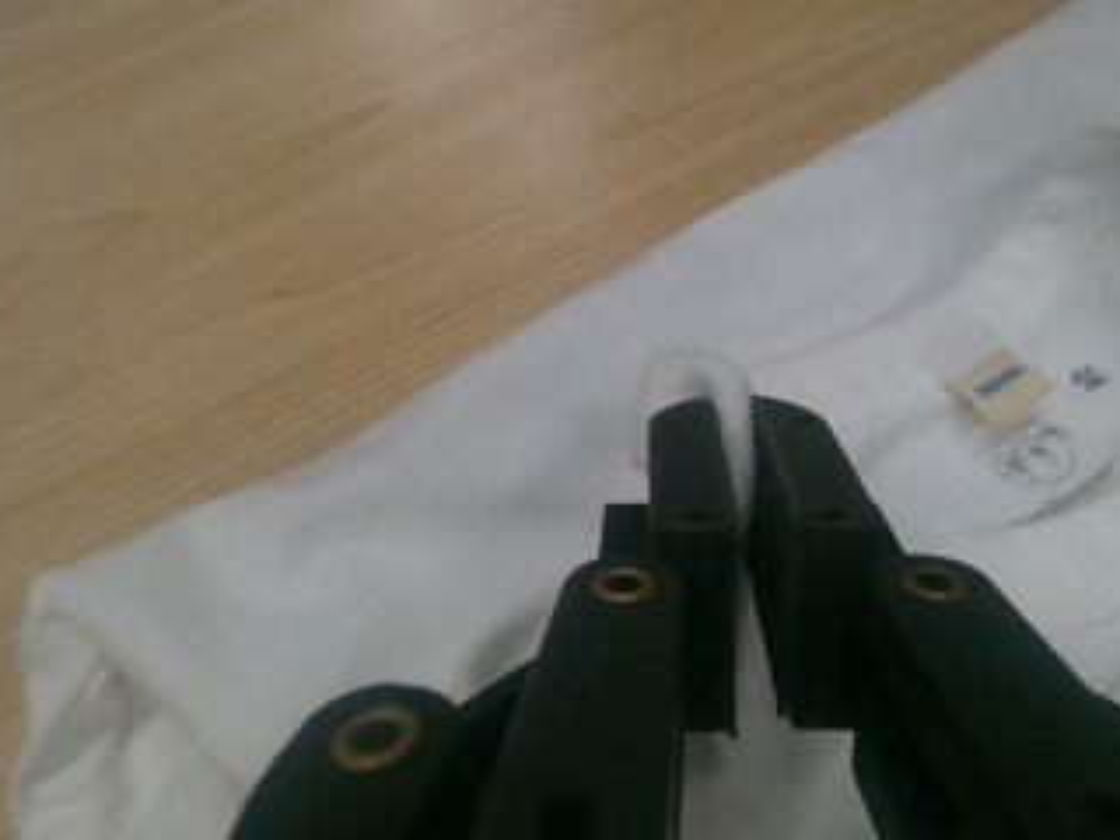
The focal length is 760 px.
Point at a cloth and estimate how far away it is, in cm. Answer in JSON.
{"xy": [1041, 222], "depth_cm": 15.2}
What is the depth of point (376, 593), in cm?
10.8
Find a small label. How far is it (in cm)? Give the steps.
Position in the image: (1002, 386)
Endpoints: (981, 365), (1028, 412)
Apparent span = sqrt((1028 - 981)^2 + (412 - 365)^2) = 66 px
Actual span ≈ 1.1 cm
Depth = focal length * actual span / apparent span = 760 * 1.1 / 66 = 12.7 cm
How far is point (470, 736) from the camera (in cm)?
6.3
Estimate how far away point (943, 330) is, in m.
0.14
